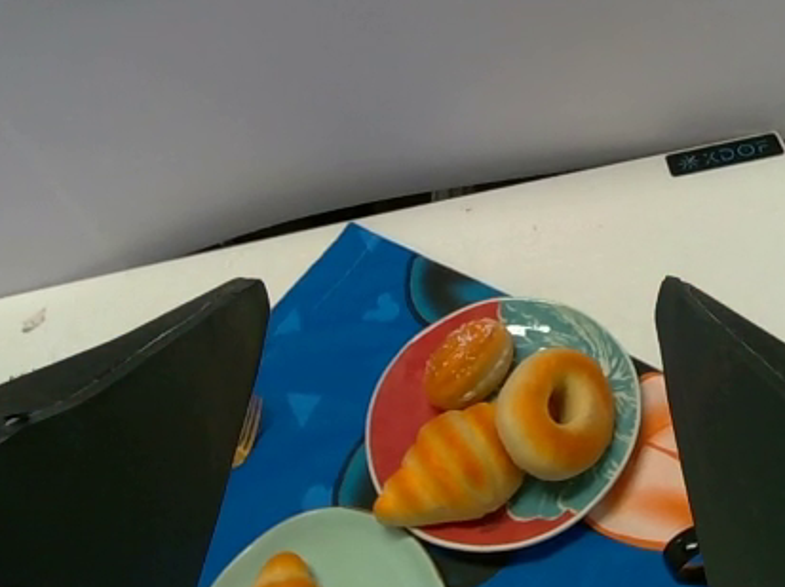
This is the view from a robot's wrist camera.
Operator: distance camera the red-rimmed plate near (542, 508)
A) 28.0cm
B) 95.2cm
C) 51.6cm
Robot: C
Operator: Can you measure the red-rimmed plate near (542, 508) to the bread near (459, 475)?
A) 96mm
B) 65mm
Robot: B
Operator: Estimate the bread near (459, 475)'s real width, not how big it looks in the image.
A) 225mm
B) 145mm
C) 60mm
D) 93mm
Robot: D
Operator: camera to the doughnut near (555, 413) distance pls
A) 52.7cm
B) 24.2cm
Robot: A
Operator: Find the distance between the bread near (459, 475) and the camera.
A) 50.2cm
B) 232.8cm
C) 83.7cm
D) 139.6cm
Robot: A
